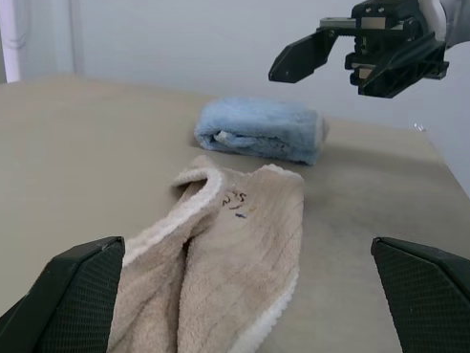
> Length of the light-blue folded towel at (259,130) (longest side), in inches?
It's about 6.0 inches long.
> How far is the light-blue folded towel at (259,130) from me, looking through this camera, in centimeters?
43.3 centimeters, roughly.
